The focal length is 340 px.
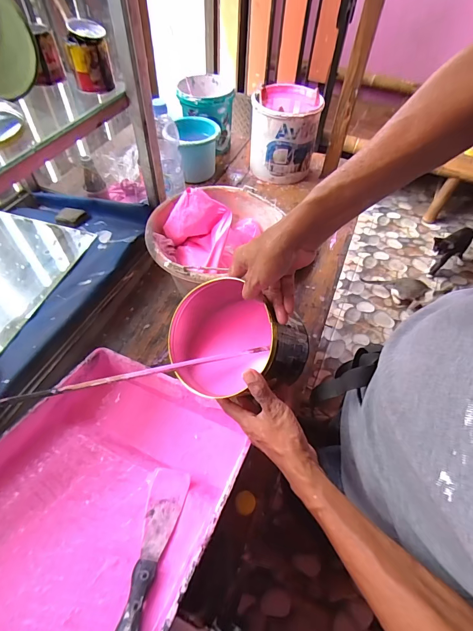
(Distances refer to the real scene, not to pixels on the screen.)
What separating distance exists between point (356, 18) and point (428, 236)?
3.918ft

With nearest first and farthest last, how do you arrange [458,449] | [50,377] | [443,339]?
[458,449] → [443,339] → [50,377]

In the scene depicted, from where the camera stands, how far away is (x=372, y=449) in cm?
35.7

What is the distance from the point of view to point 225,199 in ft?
2.211

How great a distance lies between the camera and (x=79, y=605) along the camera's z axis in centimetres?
33.4

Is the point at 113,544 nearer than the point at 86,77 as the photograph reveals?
Yes

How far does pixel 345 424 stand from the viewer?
453mm

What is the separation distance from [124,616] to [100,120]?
61.7 cm

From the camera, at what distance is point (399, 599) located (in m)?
0.253

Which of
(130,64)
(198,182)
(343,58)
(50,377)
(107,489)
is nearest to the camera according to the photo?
(107,489)

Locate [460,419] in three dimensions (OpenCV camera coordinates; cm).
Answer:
(16.7, 7.7, 25.1)

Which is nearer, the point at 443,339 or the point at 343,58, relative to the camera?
the point at 443,339

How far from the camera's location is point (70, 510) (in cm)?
39.8

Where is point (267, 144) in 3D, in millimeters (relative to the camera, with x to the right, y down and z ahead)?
(83, -458, 897)

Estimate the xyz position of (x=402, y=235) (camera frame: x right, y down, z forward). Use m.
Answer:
(1.004, -0.481, 2.028)

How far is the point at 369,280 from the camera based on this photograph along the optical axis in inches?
69.29

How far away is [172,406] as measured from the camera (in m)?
0.530

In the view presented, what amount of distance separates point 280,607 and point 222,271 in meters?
1.036

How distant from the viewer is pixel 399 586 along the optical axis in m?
0.257

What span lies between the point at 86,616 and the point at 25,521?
0.122 metres

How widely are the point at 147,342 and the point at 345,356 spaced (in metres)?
1.092

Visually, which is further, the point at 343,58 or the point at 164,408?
the point at 343,58

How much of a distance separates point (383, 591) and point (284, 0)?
7.472 ft
